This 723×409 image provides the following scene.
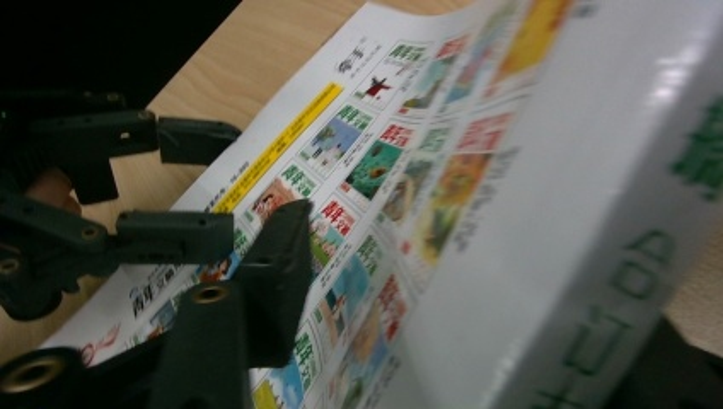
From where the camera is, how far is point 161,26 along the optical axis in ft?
3.550

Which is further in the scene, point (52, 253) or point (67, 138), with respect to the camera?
point (67, 138)

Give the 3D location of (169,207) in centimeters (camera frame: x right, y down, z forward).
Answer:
(-11.8, 0.2, 22.8)

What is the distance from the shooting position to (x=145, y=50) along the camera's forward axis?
3.522ft

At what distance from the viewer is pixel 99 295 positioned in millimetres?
184

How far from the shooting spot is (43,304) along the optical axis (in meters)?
0.129

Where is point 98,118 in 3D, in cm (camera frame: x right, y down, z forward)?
(-12.3, -4.0, 17.2)

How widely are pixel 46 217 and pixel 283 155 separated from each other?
0.089 meters

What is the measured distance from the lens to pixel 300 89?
0.187 m

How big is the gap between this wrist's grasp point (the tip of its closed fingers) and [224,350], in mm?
66

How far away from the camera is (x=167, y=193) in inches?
9.27

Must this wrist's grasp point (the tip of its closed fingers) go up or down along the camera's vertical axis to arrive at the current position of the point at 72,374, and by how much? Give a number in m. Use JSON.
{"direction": "down", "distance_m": 0.018}

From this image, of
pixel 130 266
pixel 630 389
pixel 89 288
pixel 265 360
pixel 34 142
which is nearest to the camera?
pixel 630 389

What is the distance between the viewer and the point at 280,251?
0.250ft

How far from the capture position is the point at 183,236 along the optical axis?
136mm

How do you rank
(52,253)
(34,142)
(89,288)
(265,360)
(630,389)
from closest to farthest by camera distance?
(630,389) < (265,360) < (52,253) < (34,142) < (89,288)

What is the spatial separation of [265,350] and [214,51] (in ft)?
0.972

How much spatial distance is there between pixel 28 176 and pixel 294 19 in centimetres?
18.8

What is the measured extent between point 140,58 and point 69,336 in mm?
1130

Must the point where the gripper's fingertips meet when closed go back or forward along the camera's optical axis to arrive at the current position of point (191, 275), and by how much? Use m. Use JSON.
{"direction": "forward", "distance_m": 0.051}

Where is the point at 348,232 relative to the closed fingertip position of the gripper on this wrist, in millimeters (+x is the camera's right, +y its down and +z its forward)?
(-13, 4, 27)

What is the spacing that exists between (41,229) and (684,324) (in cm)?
19.6

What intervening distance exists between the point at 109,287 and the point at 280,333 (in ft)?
0.507

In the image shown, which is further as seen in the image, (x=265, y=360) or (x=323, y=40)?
(x=323, y=40)

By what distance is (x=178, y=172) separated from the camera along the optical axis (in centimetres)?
24.1

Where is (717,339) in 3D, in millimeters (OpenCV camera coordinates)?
(89, 34, 92)
